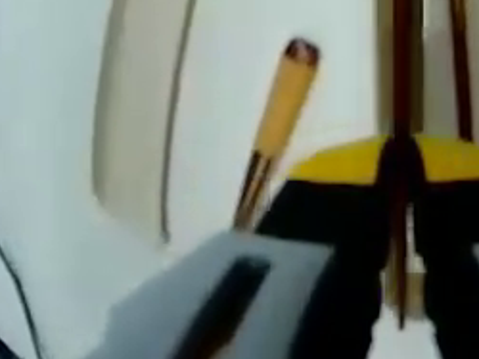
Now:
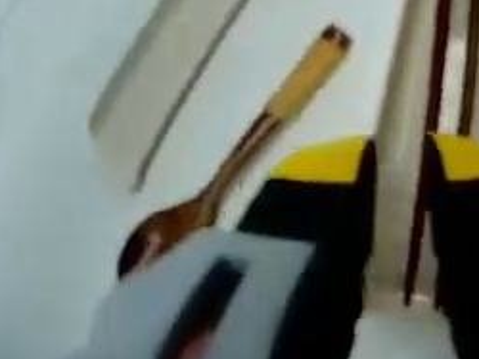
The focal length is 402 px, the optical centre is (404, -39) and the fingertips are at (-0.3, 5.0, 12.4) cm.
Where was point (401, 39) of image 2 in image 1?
[376, 32]
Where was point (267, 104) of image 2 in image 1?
[255, 140]
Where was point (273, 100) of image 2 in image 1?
[259, 135]
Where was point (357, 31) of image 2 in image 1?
[323, 37]
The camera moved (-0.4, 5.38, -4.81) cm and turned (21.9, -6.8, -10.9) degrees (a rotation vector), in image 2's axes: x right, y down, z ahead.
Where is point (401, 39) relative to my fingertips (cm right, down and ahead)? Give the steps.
In image 1: (376, 32)
Lens distortion: small
Corrected for the turn = (376, 32) rotated by (-21.9, 6.8, 10.9) degrees = (392, 207)
Shift in y = 207 - 39 = 168 px
Pixels from centre = 207 - (-39) = 246 px
Depth = (focal length * move down - pixels from centre * move ahead) / shift = (402 * 5.38 - 246 * (-4.81)) / 168 = (2162.76 - (-1183.26)) / 168 = 3346.02 / 168 = 19.9 cm
Right of the camera = (x - centre x) * depth / focal length = (401 - 404) * 19.9 / 402 = -0.1 cm
Down from the camera = (y - centre y) * depth / focal length = (39 - (-39)) * 19.9 / 402 = 3.9 cm
Offset = (right, down, depth) - fingertips = (-0.1, 3.9, 19.9) - (-0.3, 5.0, 12.4) = (0.2, -1.1, 7.5) cm
Between the fingers? no
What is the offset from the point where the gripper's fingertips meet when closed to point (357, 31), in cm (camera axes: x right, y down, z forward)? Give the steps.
In image 1: (323, 37)
Lens distortion: small
Corrected for the turn = (323, 37) rotated by (-21.9, 6.8, 10.9) degrees = (333, 198)
Shift in y = 198 - 31 = 167 px
Pixels from centre = 198 - (-39) = 237 px
Depth = (focal length * move down - pixels from centre * move ahead) / shift = (402 * 5.38 - 237 * (-4.81)) / 167 = (2162.76 - (-1139.97)) / 167 = 3302.73 / 167 = 19.8 cm
Right of the camera = (x - centre x) * depth / focal length = (357 - 404) * 19.8 / 402 = -2.3 cm
Down from the camera = (y - centre y) * depth / focal length = (31 - (-39)) * 19.8 / 402 = 3.4 cm
Offset = (right, down, depth) - fingertips = (-2.3, 3.4, 19.8) - (-0.3, 5.0, 12.4) = (-2.0, -1.6, 7.4) cm
Between the fingers? no
